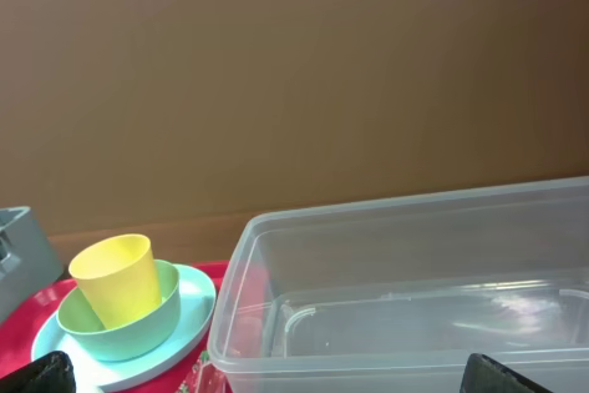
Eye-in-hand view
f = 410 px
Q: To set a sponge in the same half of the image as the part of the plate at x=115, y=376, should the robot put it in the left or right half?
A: left
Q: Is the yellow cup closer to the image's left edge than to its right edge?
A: yes
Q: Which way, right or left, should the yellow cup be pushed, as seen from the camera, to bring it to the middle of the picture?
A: right
